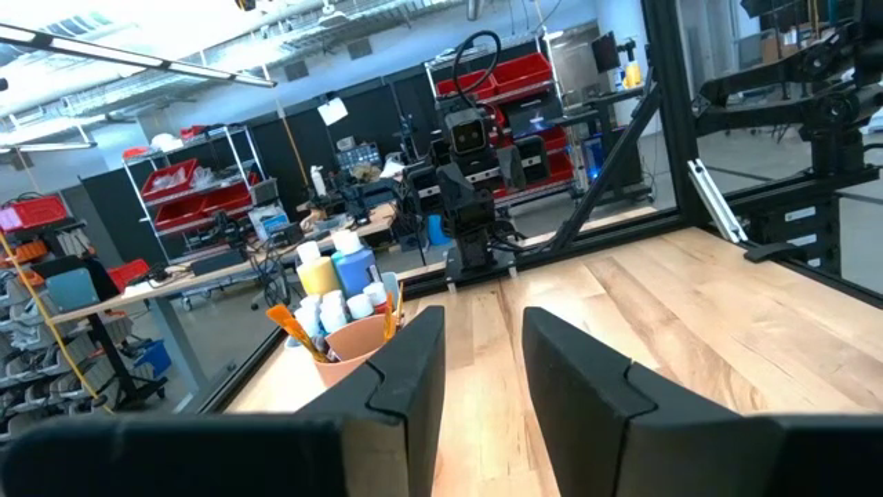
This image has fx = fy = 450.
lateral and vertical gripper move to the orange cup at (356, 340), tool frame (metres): left 0.081, then down 0.130
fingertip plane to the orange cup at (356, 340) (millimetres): 211
